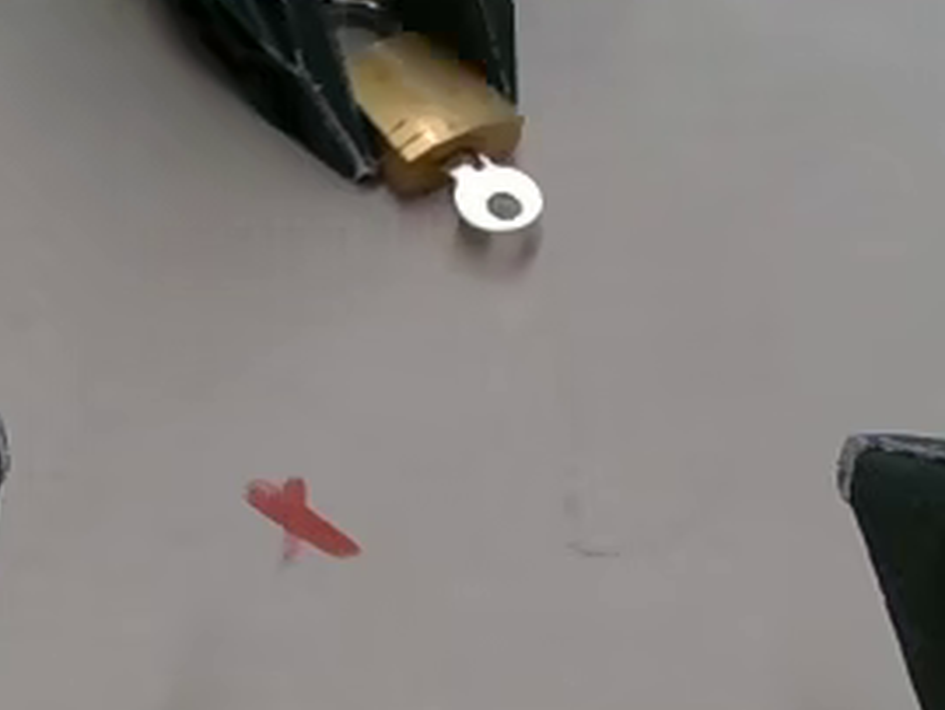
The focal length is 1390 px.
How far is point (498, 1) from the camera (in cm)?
21.5
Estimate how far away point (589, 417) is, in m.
0.189
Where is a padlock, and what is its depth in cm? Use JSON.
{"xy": [425, 113], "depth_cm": 20.9}
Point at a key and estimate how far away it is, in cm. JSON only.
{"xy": [495, 194], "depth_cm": 20.6}
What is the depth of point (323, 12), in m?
0.231
